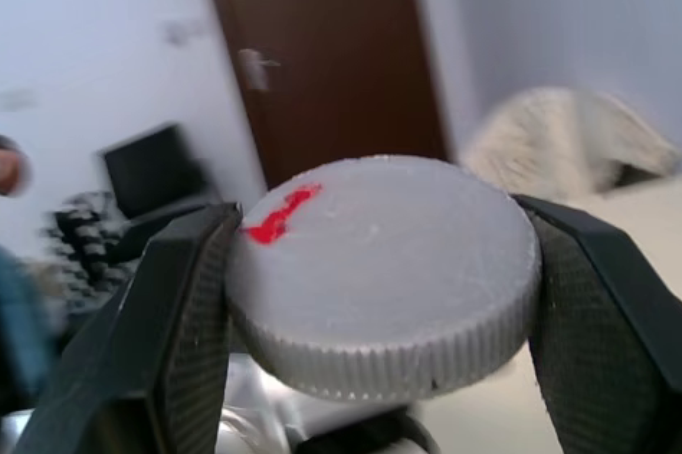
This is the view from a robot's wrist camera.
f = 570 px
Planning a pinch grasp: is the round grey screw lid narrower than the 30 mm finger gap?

no

